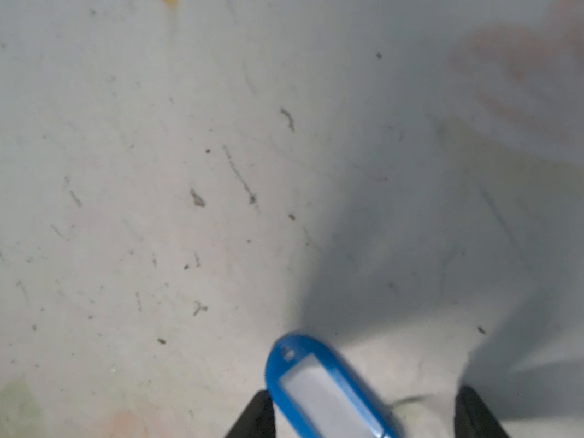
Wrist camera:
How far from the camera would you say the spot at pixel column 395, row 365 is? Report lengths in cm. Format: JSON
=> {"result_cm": 9.6}
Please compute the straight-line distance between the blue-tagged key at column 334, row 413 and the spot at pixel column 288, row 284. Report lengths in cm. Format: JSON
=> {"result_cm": 3.9}
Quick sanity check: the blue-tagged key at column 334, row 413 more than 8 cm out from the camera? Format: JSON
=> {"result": true}
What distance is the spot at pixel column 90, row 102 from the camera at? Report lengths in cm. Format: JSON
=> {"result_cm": 11.1}
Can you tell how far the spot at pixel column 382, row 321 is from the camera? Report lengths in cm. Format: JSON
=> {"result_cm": 9.4}
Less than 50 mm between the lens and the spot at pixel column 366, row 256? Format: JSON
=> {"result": false}
